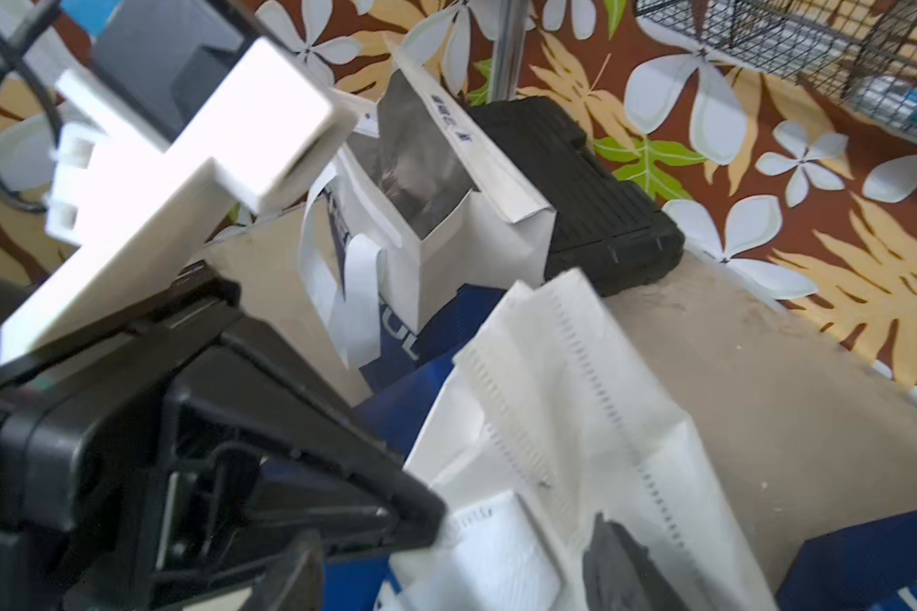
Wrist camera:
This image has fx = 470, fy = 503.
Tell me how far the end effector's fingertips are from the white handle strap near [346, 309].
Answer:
Approximately 26.6 centimeters.
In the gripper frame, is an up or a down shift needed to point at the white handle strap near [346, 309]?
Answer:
Shift down.
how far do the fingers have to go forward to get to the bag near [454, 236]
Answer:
22.5 centimeters from the fingertips.
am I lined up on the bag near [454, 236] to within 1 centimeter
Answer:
No.
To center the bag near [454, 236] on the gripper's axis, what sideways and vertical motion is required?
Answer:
Shift 0.5 centimeters left and 2.2 centimeters down.
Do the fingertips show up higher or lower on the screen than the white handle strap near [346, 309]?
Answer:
The fingertips are lower in the picture.
